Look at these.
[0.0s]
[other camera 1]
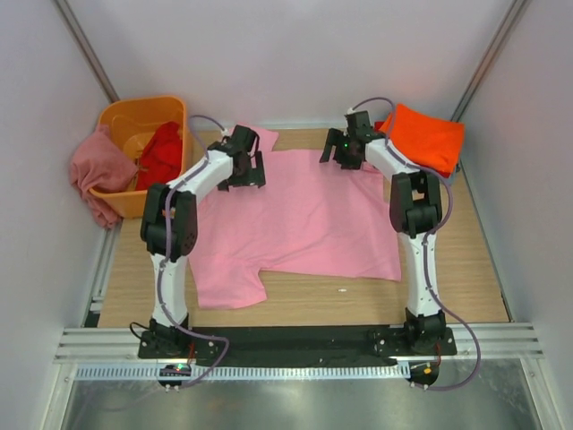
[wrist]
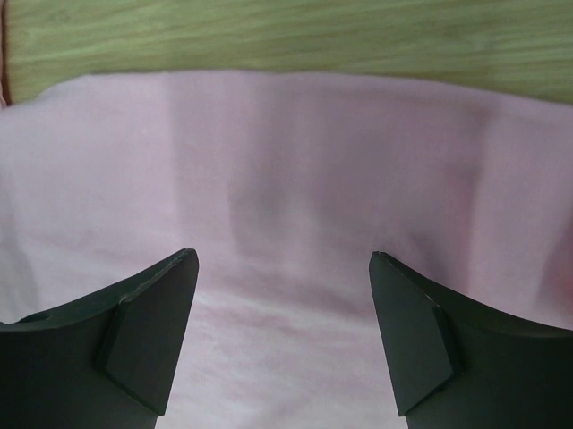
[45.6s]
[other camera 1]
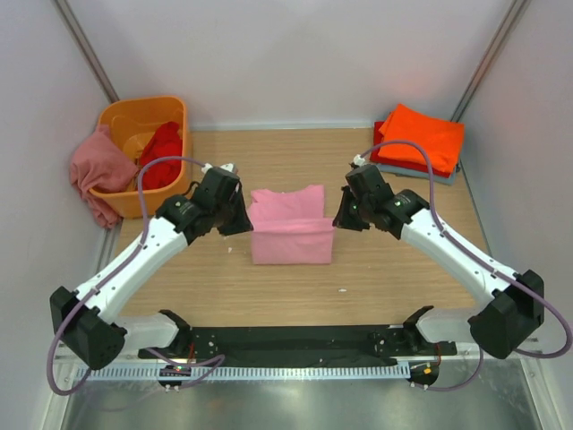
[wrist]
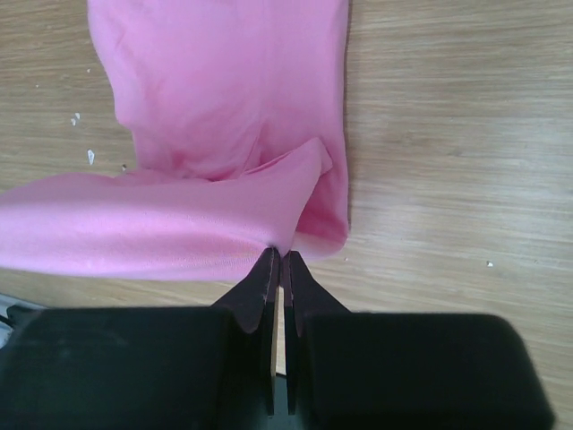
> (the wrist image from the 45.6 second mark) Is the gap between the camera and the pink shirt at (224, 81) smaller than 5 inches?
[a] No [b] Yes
[a] No
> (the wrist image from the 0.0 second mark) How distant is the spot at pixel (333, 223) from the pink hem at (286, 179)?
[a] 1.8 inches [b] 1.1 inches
[b] 1.1 inches
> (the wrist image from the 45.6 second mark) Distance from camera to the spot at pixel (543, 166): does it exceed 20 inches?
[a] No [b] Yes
[a] No
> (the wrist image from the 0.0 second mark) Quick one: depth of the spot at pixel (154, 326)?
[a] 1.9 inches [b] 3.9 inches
[b] 3.9 inches
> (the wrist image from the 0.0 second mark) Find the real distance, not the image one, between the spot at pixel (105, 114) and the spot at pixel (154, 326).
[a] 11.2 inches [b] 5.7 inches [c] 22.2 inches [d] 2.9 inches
[b] 5.7 inches
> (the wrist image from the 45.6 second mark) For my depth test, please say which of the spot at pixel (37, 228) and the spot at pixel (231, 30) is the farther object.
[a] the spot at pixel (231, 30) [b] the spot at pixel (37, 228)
[a] the spot at pixel (231, 30)
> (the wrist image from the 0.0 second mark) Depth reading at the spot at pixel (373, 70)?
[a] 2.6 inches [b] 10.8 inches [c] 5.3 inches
[c] 5.3 inches
